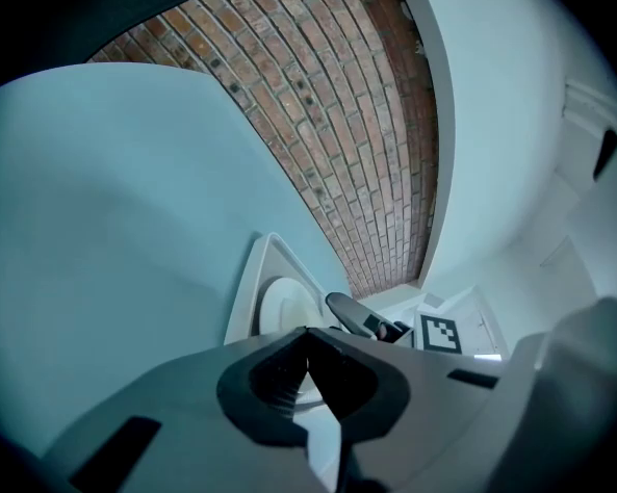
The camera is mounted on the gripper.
Guess how far point (425, 148) is from the lens. (in centimeters) Format: JSON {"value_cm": 57.0}
How far does the camera sit from point (378, 125), in centimeters? Format: JSON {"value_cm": 50.3}
Let me know the depth of point (180, 344). (in centimeters) Format: JSON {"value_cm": 8.7}
If you stretched a string from point (378, 125) straight to point (438, 294), how long would it be, in centimeters? Format: JSON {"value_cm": 178.8}
Any idea how far point (180, 344) is from point (254, 216), in centimeters? Format: JSON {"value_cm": 21.9}
Measure how far point (320, 172) and point (439, 157) are from each other. (in centimeters) Format: JSON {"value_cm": 57.6}
the camera and point (320, 172) more than 120 cm apart? Format: JSON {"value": false}
